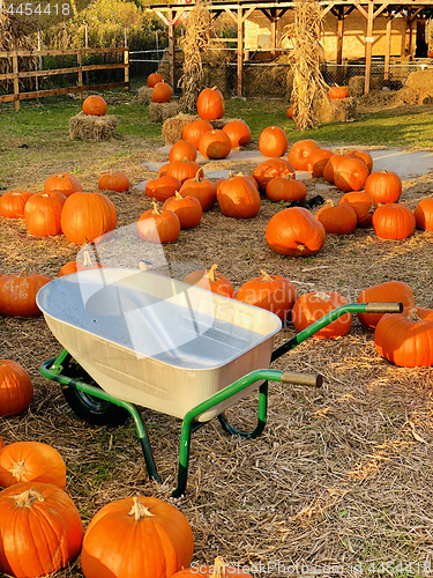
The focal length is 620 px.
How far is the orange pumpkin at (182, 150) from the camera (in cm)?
798.8
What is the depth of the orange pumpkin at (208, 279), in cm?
372.7
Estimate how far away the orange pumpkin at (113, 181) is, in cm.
739.1
